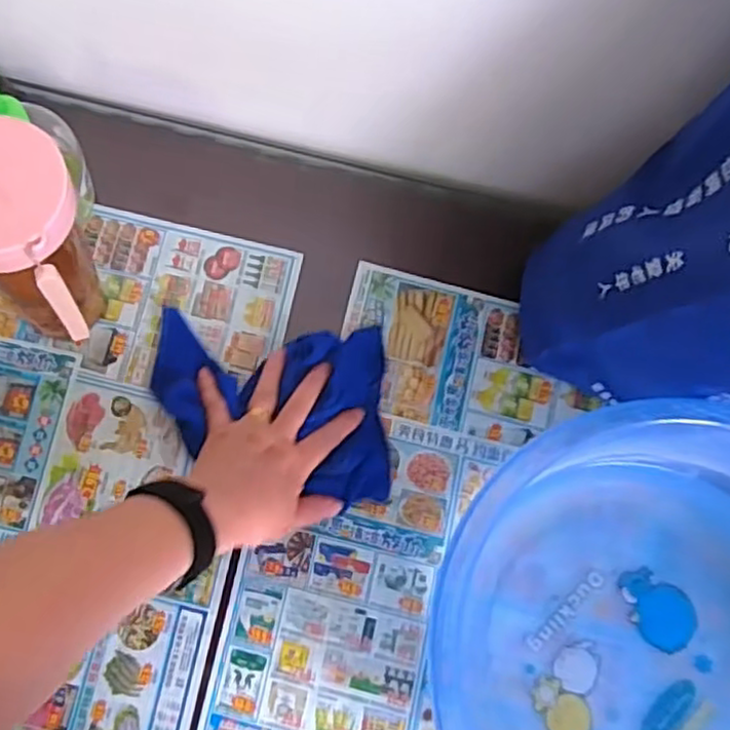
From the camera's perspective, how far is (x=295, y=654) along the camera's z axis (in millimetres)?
518

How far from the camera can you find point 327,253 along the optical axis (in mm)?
664

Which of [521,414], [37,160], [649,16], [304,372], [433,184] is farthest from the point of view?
[649,16]

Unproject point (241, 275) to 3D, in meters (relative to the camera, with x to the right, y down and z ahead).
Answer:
(-0.106, -0.074, 0.581)

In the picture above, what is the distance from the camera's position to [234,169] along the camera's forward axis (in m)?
0.61

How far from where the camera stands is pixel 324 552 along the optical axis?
539mm

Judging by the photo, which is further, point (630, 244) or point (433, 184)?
point (433, 184)

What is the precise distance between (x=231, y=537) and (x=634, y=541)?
308 mm

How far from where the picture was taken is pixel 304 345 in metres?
0.55

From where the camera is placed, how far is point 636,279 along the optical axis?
0.48m

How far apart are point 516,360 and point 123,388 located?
317 mm

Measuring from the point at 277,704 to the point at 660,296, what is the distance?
37.1 centimetres

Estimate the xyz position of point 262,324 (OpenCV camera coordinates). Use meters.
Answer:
(-0.088, -0.033, 0.574)

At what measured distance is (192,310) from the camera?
565 millimetres

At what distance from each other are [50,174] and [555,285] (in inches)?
14.73

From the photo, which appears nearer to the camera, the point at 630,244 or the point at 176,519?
the point at 176,519

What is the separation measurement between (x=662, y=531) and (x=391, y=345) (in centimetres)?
23.8

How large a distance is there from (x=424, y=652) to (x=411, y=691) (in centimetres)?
2.9

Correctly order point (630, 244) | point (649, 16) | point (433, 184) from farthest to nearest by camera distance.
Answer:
point (649, 16)
point (433, 184)
point (630, 244)

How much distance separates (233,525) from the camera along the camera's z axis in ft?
1.41

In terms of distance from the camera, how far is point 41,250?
361mm

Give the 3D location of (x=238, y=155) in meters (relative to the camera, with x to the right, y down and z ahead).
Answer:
(-0.114, -0.183, 0.611)

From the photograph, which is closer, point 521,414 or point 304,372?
point 304,372
